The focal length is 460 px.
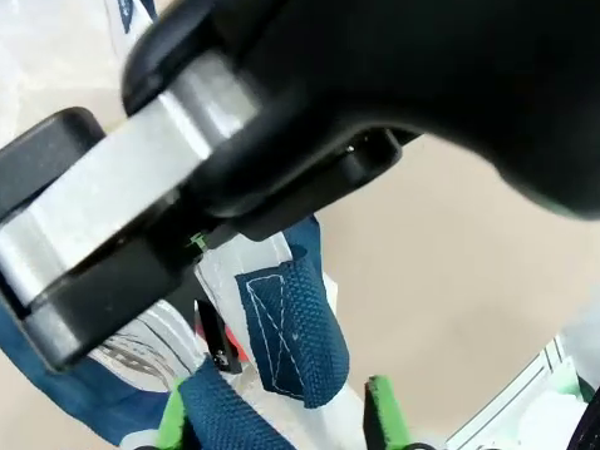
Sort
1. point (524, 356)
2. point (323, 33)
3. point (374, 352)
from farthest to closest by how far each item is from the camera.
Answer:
point (524, 356)
point (374, 352)
point (323, 33)

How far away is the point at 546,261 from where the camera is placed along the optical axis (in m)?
0.514

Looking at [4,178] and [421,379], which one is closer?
[4,178]

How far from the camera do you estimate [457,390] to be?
0.453 meters

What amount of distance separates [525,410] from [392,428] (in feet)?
2.308

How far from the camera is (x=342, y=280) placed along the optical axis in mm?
418

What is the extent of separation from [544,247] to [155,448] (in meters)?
0.541

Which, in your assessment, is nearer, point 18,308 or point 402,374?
point 18,308

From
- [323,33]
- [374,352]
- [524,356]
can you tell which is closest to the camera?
[323,33]

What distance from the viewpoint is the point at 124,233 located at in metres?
0.049

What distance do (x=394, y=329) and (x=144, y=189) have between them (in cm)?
41.5

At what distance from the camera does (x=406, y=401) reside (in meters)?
0.430

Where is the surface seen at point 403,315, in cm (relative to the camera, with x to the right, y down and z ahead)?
(10.3, 8.9, 43.7)

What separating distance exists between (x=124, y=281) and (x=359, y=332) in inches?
15.30

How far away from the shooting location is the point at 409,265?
44.4 cm

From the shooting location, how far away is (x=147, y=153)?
4.5 centimetres

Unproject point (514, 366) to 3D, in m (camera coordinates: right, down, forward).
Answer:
(0.257, 0.165, 0.484)

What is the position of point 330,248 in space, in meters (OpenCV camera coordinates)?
(0.028, 0.022, 0.416)

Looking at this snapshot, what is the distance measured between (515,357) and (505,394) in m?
0.205

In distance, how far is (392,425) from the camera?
4.16 inches

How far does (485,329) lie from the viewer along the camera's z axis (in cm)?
47.1

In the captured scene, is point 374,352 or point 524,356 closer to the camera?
point 374,352

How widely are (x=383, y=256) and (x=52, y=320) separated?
404 mm
